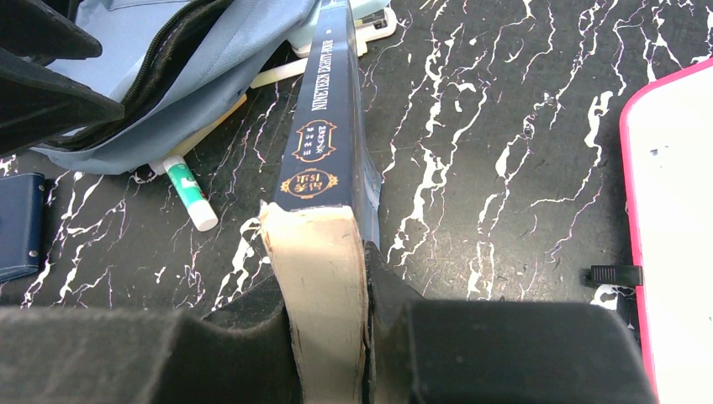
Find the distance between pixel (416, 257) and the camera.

Approx. 295 millimeters.

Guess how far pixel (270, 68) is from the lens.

Approx. 373 millimeters.

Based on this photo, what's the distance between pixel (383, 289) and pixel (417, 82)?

Approx. 286 millimeters.

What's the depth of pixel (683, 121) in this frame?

Approx. 241 millimeters.

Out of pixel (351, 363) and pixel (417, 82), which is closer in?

Pixel (351, 363).

